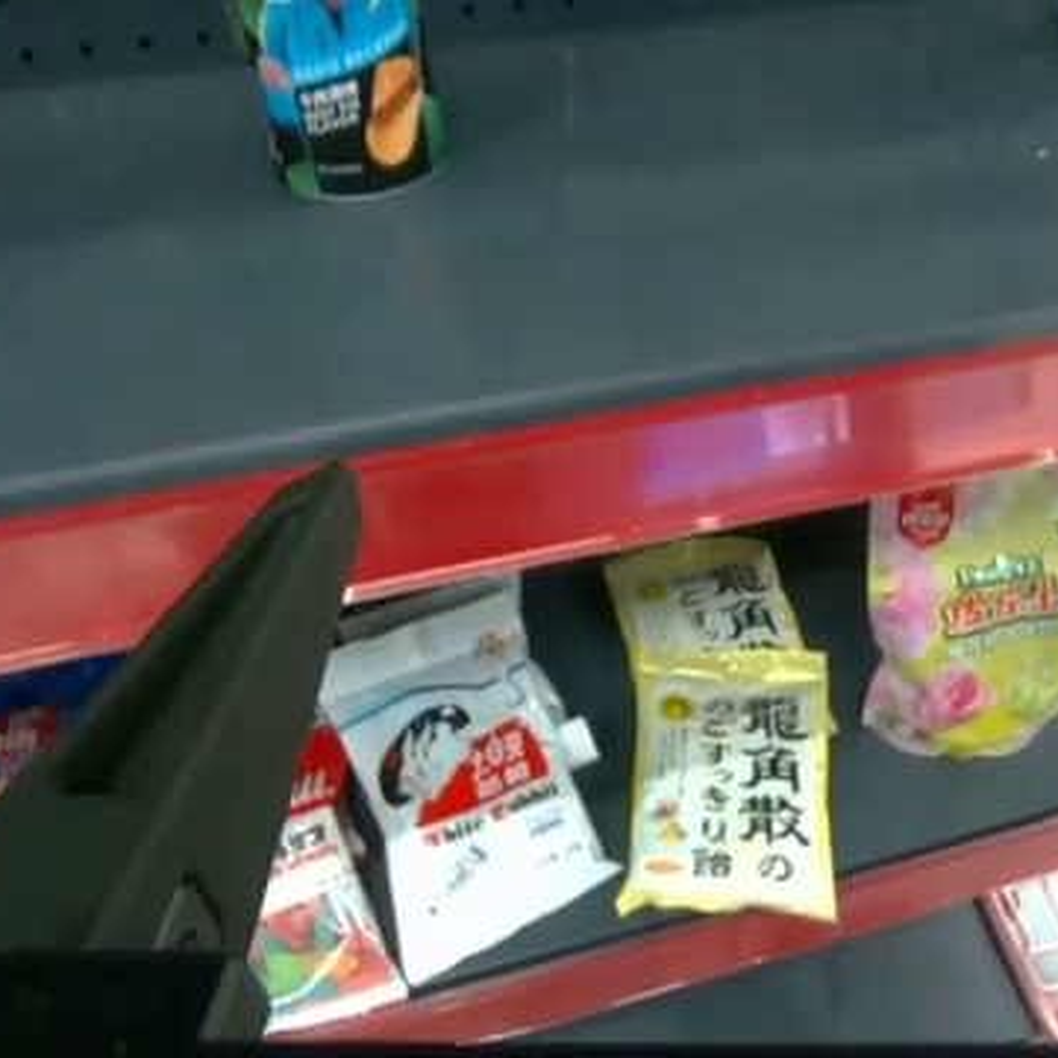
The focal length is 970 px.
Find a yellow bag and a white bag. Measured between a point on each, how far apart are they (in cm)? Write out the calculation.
Yellow bag: at (727, 747), depth ≈ 64.0 cm
White bag: at (448, 780), depth ≈ 60.4 cm
Gap in the image plane ≈ 17.8 cm
Depth gap = 64.0 − 60.4 = 3.6 cm
Straight-line distance = √(gap in the image plane² + depth gap²) = √(17.8² + 3.6²) = 18.2 cm
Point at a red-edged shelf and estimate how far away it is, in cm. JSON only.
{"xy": [753, 265], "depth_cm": 32.4}
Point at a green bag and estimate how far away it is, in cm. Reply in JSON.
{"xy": [994, 615], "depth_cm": 59.6}
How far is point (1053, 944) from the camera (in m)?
0.940
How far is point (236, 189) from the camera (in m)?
0.371
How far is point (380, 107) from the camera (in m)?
0.343
